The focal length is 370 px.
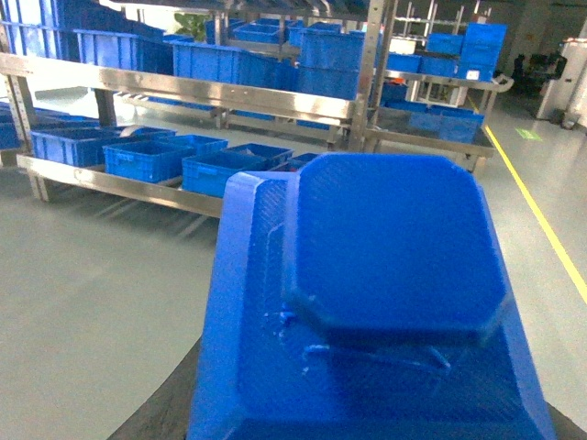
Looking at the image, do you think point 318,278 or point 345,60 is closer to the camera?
point 318,278

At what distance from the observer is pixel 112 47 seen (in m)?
1.658

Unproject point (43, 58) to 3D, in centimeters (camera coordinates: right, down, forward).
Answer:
(-123.4, -81.2, 176.5)

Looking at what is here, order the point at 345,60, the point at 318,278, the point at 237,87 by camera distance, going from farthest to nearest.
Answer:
1. the point at 345,60
2. the point at 237,87
3. the point at 318,278

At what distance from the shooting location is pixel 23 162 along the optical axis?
209.0cm

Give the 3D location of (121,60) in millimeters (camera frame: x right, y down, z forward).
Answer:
(-816, -761, 1669)

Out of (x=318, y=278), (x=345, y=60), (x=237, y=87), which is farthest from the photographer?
(x=345, y=60)

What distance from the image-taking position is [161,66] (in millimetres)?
1776

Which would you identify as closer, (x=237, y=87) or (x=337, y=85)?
(x=237, y=87)

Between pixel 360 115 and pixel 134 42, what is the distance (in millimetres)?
1036

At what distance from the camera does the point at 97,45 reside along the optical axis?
1.679m

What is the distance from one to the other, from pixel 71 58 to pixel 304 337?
226.9 cm

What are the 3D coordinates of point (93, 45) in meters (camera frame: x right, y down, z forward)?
(-0.954, -0.836, 1.686)

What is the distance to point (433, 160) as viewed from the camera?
0.203 ft

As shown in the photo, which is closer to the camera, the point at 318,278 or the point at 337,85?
the point at 318,278

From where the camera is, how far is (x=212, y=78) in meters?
1.622

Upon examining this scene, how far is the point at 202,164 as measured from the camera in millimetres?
1831

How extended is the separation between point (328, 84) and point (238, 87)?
56.2 cm

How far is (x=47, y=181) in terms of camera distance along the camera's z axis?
2313mm

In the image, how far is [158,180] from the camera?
193.4cm

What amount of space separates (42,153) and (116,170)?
0.503m

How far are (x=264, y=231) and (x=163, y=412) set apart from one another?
38mm
